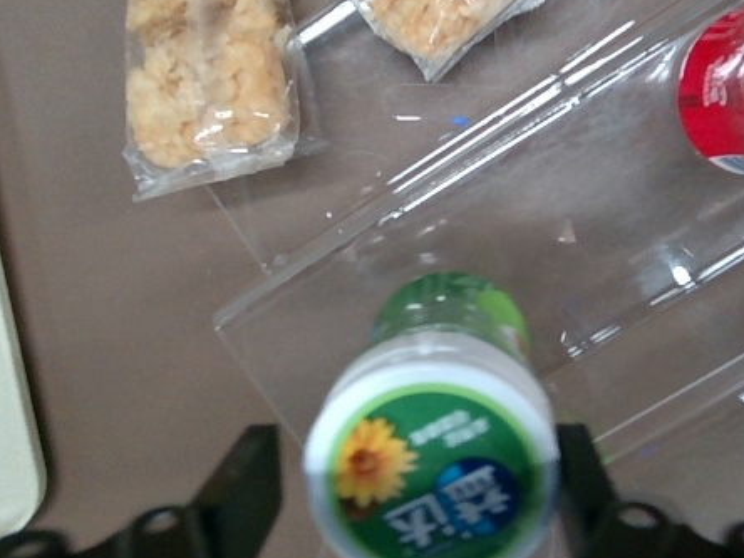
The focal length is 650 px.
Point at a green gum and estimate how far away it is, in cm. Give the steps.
Position in the image: (429, 481)
Opposite edges: (307, 478), (546, 399)
Span in the image = sqrt((546 - 307)**2 + (478 - 399)**2) = 252 px
Actual span ~ 5.4 cm
Distance from the camera = focal length * actual span / span in the image = 650 * 5.4 / 252 = 13.9 cm
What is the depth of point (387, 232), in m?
0.299
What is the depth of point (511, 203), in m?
0.295
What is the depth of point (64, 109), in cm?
29.8
